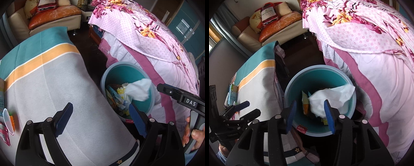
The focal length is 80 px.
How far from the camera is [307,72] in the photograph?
285 mm

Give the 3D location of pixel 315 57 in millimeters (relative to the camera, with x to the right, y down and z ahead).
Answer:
(62, -294, 900)

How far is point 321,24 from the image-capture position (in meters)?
0.258

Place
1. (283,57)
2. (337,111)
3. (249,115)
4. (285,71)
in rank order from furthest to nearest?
1. (285,71)
2. (283,57)
3. (249,115)
4. (337,111)

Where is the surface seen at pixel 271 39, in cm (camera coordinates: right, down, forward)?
(-49.6, -54.8, 79.8)

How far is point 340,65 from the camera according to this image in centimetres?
34.3

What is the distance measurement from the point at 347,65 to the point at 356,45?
119 mm

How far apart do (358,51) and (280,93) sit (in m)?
0.281

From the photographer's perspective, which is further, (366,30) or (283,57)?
(283,57)

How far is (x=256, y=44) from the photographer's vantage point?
0.767 m

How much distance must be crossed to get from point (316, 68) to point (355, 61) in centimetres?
13.6

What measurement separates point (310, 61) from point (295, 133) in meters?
0.814

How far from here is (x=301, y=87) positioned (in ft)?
1.058

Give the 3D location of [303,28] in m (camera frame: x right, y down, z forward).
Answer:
(-0.055, -0.437, 0.520)

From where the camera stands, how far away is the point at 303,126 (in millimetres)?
224

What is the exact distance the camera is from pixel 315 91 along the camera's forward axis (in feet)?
1.284

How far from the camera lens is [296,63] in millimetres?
962

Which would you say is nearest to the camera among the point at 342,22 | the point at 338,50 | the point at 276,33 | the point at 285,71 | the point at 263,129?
the point at 263,129

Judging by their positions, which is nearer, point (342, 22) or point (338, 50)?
point (342, 22)

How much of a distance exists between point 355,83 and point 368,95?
0.073 meters

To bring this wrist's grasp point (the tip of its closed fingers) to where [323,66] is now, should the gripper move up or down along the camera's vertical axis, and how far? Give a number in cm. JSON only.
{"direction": "up", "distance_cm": 9.3}

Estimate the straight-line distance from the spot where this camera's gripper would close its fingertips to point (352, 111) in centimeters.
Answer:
13.5

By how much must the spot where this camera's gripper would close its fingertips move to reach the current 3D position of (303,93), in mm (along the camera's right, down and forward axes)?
(-29, 13, 204)

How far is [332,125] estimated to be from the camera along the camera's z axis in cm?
7.0

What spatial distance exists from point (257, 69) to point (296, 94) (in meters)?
0.223

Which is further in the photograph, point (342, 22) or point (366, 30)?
point (342, 22)

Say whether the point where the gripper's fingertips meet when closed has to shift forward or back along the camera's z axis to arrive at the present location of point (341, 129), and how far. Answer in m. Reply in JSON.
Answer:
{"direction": "back", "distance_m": 0.071}
